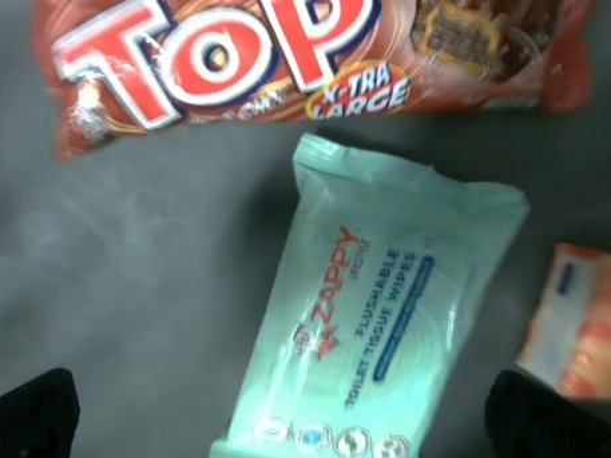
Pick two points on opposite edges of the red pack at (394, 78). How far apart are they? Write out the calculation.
True size ~ 17.0 cm
Edge pixels: (47, 78), (588, 78)
Size in the image = 588 - 47 = 541 px
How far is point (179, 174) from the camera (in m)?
0.151
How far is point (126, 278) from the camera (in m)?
0.159
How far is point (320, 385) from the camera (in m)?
0.150
